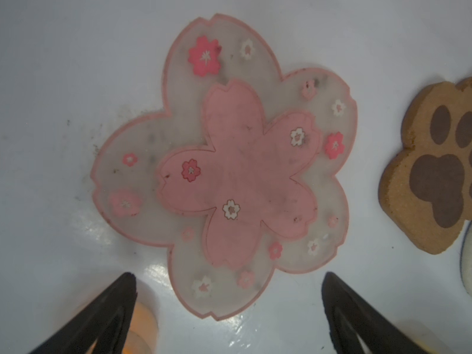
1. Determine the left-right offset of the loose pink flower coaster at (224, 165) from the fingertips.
Should be 0.001 m left.
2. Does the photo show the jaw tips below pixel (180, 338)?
No.
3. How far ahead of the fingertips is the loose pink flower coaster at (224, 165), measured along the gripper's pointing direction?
Around 0.041 m to go.
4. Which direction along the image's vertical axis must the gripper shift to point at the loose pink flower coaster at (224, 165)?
Up from the camera's view.
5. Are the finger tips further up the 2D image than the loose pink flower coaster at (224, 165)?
No.
